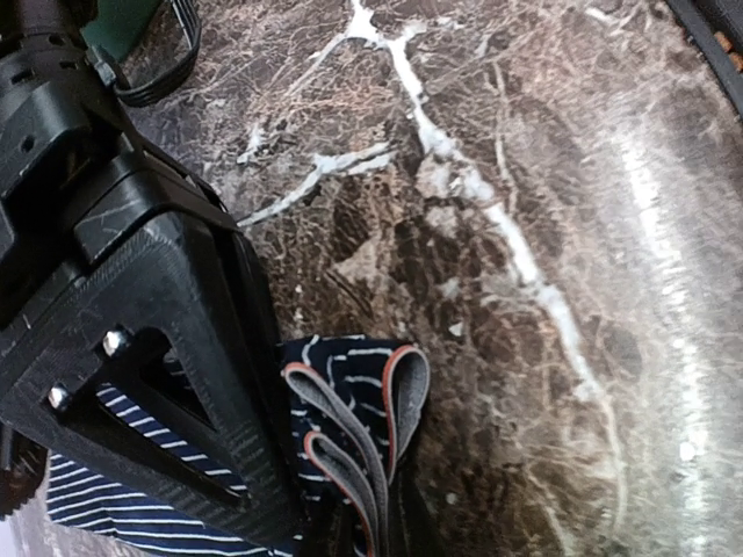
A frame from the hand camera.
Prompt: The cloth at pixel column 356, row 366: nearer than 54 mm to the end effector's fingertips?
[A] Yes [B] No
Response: [A] Yes

